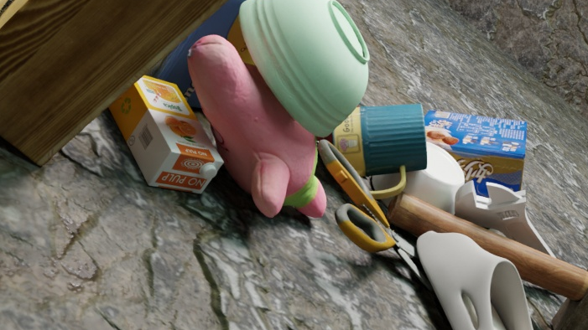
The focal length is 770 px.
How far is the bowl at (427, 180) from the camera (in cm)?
97.2
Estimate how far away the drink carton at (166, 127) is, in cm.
70.2
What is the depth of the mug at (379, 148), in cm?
89.7
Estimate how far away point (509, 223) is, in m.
0.973
